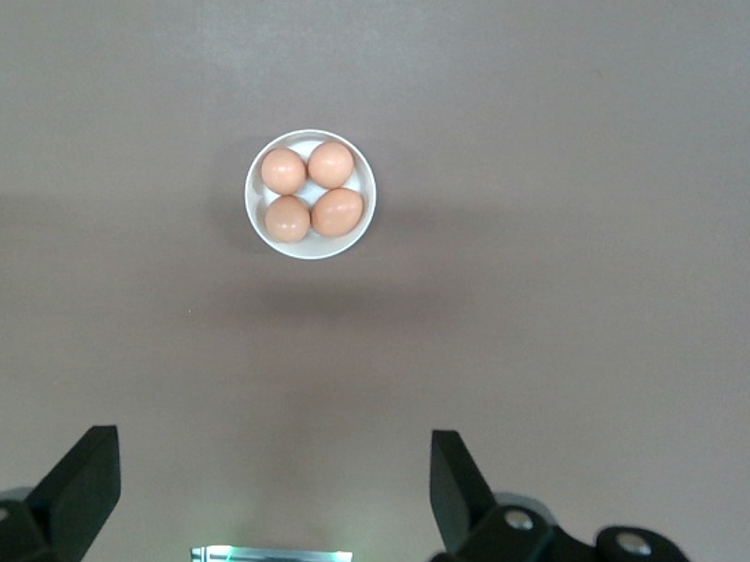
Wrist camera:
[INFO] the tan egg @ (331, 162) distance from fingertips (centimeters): 33.6
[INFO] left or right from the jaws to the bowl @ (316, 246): right
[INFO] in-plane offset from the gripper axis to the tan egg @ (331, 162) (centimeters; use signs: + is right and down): [2.8, -9.9]
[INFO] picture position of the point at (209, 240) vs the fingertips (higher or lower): higher
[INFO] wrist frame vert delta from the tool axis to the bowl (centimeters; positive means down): -2.1
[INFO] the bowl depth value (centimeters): 50.6
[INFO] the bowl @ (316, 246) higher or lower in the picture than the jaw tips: higher
